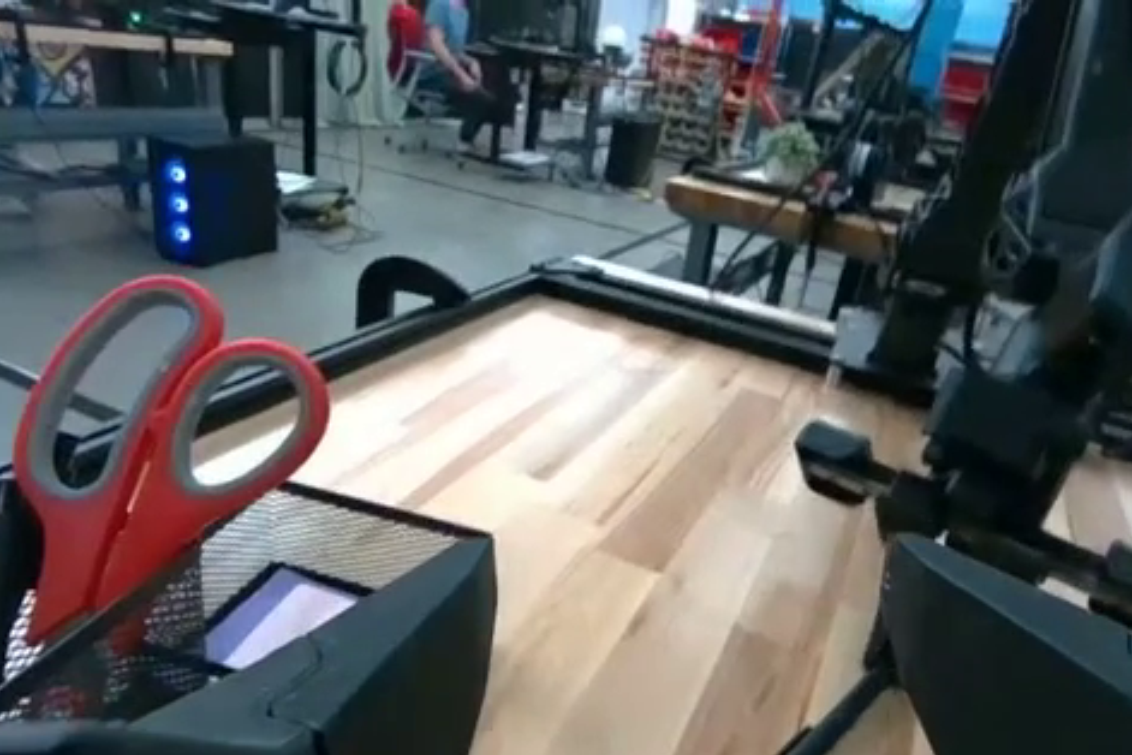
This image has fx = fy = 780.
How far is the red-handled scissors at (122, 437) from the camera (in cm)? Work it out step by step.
True size ≈ 6.6 cm
Edges: (58, 350), (196, 537)
Apparent size = √((196 − 58)² + (537 − 350)²) = 232 px
Depth = focal length × true size / apparent size = 780 × 6.6 / 232 = 22.2 cm
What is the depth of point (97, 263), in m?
3.161
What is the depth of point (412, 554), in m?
0.336
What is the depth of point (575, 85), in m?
5.189
